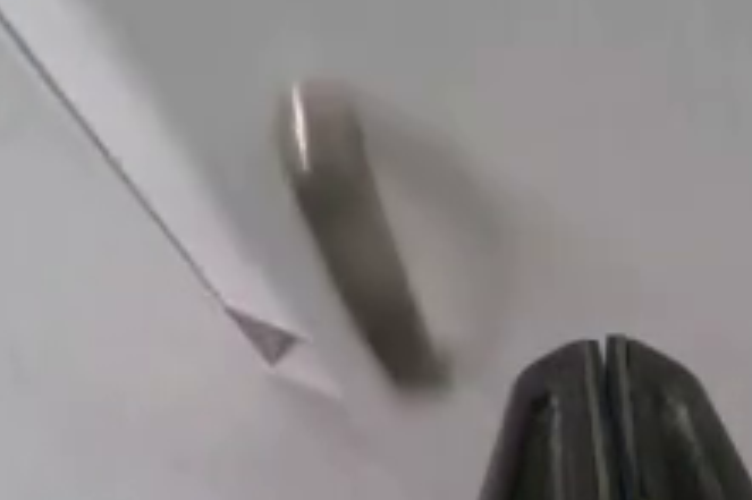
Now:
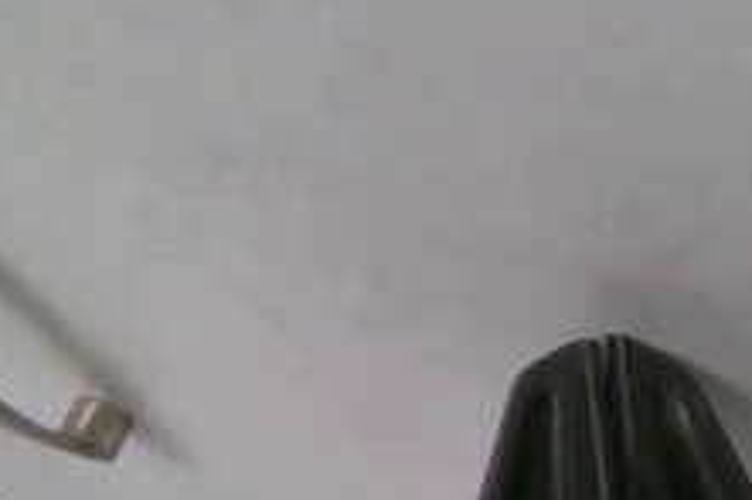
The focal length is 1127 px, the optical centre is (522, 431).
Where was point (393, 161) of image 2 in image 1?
out of view
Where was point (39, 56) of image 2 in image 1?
out of view
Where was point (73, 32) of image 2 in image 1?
out of view
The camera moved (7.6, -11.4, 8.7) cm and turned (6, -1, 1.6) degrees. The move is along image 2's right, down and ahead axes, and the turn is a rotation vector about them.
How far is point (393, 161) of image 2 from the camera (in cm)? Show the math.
In image 1: out of view, so can't triangulate
Depth by eye ≈ 13.9 cm
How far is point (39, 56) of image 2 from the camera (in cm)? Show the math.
In image 1: out of view, so can't triangulate
Depth by eye ≈ 15.8 cm
